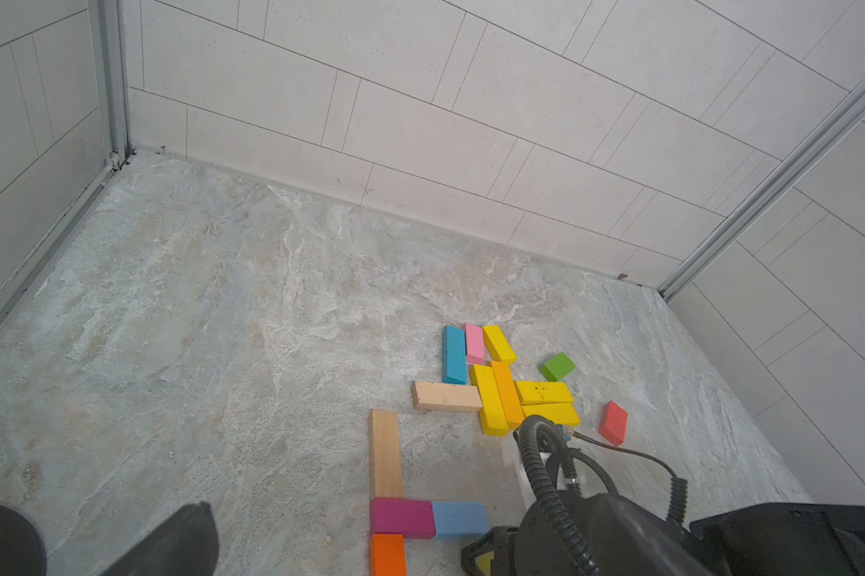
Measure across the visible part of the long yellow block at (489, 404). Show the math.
Actual size ~ 8.7 cm
Opposite edges: (479, 365), (497, 435)
Size in pixels = sqrt((497 - 479)**2 + (435 - 365)**2) = 72 px
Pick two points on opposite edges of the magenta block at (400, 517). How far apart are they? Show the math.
Actual size ~ 6.2 cm
Opposite edges: (370, 516), (434, 519)
Size in pixels = sqrt((434 - 370)**2 + (519 - 516)**2) = 64 px
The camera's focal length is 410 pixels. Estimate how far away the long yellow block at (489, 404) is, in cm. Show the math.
Distance = focal length * actual size / size in pixels = 410 * 8.7 / 72 = 49.5 cm
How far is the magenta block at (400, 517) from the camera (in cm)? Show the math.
Distance = focal length * actual size / size in pixels = 410 * 6.2 / 64 = 39.7 cm
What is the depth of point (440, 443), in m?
0.451
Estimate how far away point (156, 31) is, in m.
0.543
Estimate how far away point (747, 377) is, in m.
0.810
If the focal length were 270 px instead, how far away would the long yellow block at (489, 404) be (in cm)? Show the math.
Distance = focal length * actual size / size in pixels = 270 * 8.7 / 72 = 32.6 cm
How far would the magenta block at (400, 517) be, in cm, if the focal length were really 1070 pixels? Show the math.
Distance = focal length * actual size / size in pixels = 1070 * 6.2 / 64 = 103.7 cm
